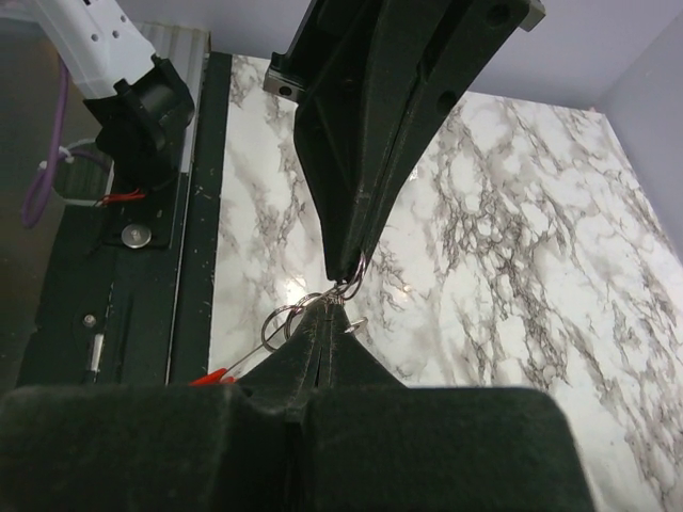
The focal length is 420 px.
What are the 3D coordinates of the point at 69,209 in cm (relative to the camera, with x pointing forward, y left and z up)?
(45.8, 30.3, 5.4)

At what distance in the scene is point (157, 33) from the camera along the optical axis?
2.051ft

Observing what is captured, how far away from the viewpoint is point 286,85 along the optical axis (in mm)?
191

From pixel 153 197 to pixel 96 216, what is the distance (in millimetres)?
62

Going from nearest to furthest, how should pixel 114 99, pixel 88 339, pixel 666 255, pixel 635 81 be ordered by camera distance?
1. pixel 114 99
2. pixel 88 339
3. pixel 666 255
4. pixel 635 81

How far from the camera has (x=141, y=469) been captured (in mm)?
30

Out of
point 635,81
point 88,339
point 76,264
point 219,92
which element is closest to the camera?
point 88,339

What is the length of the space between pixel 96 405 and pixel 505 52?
0.84 meters

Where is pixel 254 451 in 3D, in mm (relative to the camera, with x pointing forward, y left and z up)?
(46, 10, -21)

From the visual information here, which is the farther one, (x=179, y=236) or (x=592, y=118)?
(x=592, y=118)

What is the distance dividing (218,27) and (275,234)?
1.227 feet

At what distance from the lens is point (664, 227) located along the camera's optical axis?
69.1 cm

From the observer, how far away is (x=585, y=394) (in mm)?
503

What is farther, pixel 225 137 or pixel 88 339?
pixel 225 137

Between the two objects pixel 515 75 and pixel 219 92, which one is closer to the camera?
pixel 219 92

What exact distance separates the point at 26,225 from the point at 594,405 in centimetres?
67.5

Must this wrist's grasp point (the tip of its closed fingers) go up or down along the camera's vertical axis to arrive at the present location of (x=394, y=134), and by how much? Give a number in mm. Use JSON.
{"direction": "up", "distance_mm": 66}

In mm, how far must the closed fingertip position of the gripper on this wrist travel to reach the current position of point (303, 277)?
342

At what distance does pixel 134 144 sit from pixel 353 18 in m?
0.32

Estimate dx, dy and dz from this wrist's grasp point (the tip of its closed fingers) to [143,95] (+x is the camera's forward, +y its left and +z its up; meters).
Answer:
(0.230, 0.177, 0.168)

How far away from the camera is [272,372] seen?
0.279 feet

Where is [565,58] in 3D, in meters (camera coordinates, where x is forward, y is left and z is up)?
(0.745, -0.397, 0.360)

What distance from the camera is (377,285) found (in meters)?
0.51

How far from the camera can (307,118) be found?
0.19 metres

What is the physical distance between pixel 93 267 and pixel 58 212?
0.08 m

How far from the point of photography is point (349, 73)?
0.17 m

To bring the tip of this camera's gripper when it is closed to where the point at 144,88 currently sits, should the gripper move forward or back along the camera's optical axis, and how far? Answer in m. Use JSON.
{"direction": "forward", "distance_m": 0.231}
